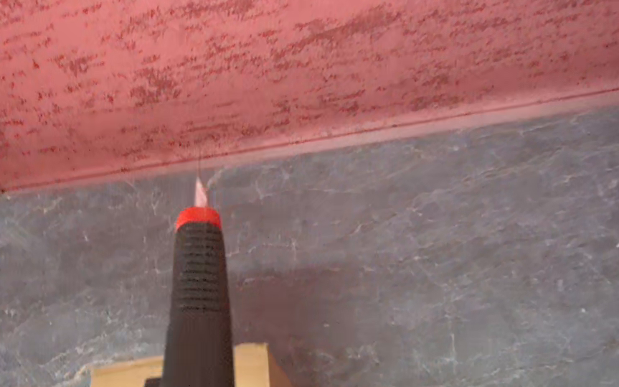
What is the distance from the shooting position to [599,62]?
55.3cm

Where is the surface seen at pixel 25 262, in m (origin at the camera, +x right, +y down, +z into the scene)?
(-0.410, 0.090, 0.625)

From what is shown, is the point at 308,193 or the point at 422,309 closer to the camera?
the point at 422,309

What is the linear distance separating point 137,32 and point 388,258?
0.345 m

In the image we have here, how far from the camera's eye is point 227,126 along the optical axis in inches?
24.78

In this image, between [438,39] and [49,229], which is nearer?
[438,39]

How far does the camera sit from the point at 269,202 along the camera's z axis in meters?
0.579

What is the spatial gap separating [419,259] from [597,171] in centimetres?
16.2

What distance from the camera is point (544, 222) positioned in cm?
48.8

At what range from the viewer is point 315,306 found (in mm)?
484

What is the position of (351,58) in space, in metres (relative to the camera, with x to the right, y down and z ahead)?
(0.036, -0.128, 0.549)

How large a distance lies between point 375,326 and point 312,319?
0.058 m

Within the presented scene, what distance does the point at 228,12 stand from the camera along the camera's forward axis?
50.6 cm

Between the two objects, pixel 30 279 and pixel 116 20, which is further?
pixel 30 279

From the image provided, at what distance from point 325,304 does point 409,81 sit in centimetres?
24.1

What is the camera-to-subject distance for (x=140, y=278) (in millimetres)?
556

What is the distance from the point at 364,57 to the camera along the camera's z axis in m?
0.547
